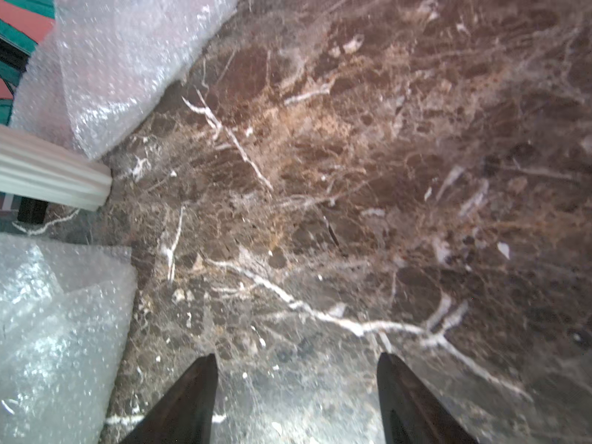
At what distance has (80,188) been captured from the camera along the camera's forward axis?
0.923 ft

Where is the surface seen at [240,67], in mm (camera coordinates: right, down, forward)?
(-57, -146, 255)

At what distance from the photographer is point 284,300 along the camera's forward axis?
18.8 centimetres

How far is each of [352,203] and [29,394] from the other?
290 millimetres

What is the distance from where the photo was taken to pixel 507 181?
0.145 m

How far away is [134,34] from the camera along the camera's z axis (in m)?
0.273

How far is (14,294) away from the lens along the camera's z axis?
19.3 cm

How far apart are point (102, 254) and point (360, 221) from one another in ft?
0.783

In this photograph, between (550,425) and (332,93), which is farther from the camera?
(332,93)

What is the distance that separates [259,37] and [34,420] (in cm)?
36.9

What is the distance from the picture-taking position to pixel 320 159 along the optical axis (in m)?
0.198

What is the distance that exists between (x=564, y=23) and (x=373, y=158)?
0.404ft

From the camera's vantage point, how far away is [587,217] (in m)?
0.129

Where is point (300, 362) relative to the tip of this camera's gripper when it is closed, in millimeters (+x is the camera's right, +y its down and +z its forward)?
(4, 40, 80)

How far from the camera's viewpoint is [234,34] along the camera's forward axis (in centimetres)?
26.7

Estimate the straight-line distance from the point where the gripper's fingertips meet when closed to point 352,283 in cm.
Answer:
8.7

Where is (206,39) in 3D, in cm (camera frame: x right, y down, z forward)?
(-9.9, -18.8, 27.7)

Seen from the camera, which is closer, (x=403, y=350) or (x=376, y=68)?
(x=403, y=350)

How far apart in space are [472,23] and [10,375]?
1.353ft

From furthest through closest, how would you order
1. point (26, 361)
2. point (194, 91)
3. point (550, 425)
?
1. point (194, 91)
2. point (26, 361)
3. point (550, 425)

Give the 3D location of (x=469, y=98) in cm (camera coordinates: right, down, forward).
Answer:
(11.1, -7.3, 16.2)

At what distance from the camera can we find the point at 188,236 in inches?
9.50

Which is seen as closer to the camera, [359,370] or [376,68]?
[359,370]

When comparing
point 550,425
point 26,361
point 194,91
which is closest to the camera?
point 550,425

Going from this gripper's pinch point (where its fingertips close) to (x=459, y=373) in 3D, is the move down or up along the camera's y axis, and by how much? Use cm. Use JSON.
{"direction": "down", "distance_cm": 2.6}

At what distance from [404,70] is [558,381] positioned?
19.2cm

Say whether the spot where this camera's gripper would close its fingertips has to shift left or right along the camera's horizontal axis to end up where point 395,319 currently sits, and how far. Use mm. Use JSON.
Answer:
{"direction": "right", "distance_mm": 63}
